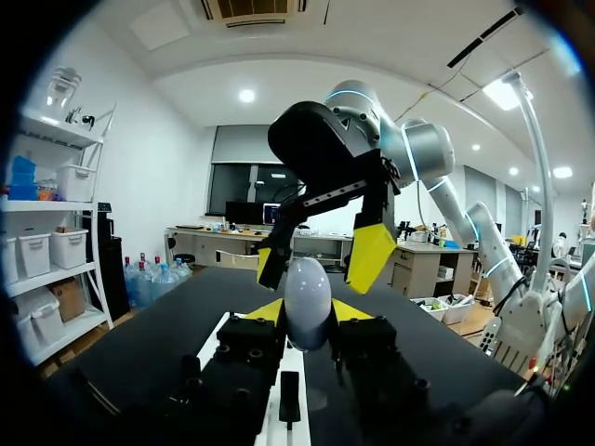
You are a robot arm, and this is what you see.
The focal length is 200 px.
How far off is the point at (159,233) from whoever took this picture?
=> 2.00 metres
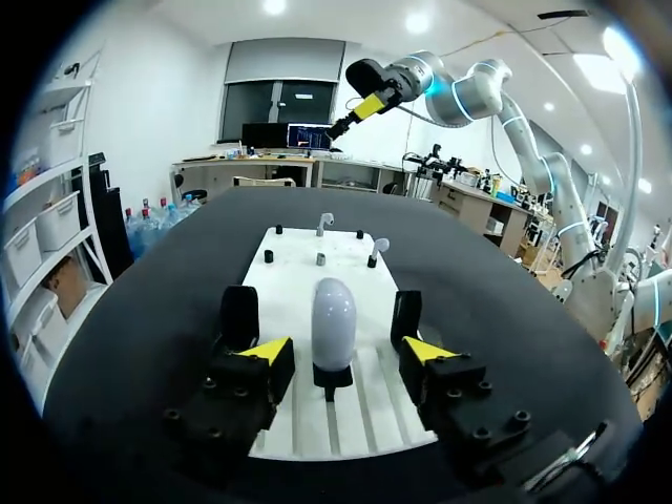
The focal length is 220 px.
How far off is the point at (417,195) from whoever took this picture?
=> 2.45 metres
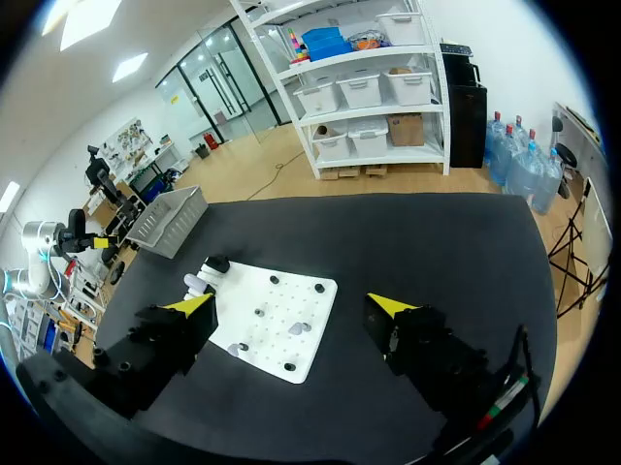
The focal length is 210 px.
How far off is the point at (317,239) from whoever took this picture?
=> 0.36 metres
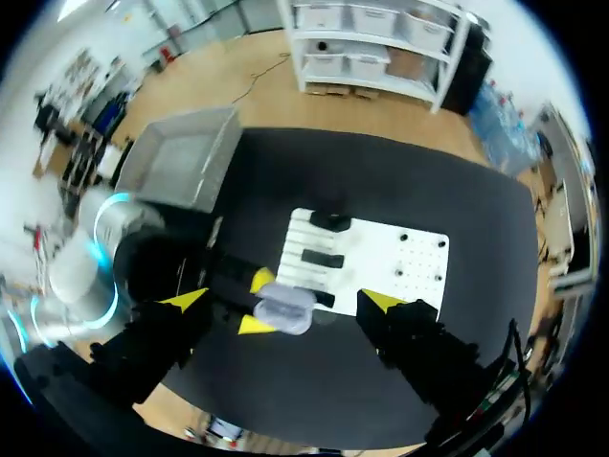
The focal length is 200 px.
How far off is the point at (284,278) from whoever took this picture?
=> 0.33 metres
